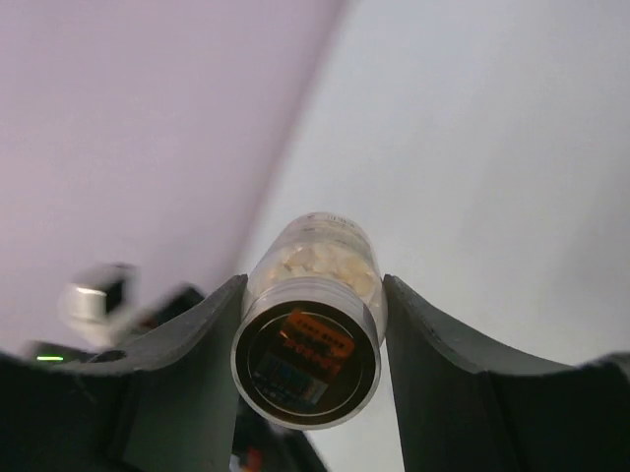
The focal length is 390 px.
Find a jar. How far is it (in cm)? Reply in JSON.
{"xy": [309, 336], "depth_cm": 10.6}
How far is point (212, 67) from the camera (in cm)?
68.4
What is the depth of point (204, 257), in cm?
79.7
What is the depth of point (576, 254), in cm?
30.0
